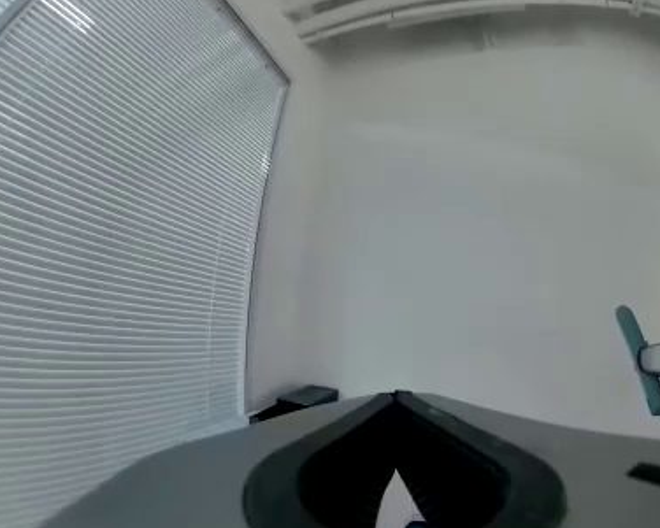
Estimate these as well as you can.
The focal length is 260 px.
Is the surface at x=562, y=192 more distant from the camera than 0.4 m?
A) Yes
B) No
A) Yes
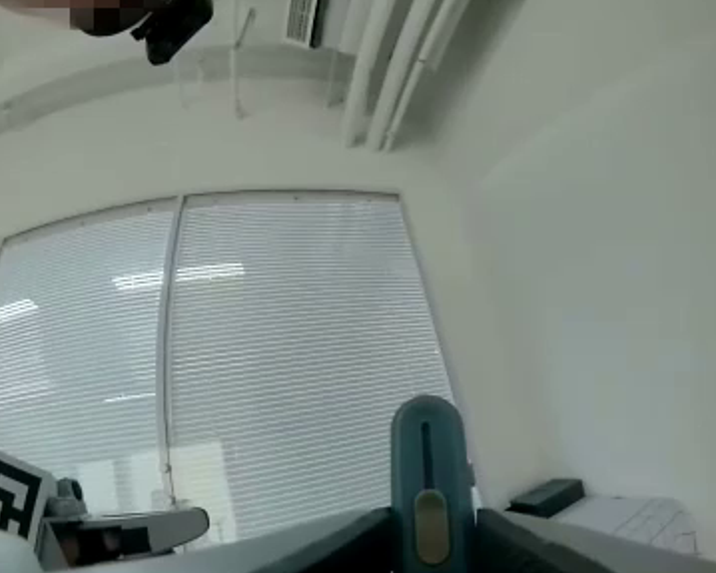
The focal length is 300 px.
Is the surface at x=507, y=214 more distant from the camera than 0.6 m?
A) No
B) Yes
B) Yes
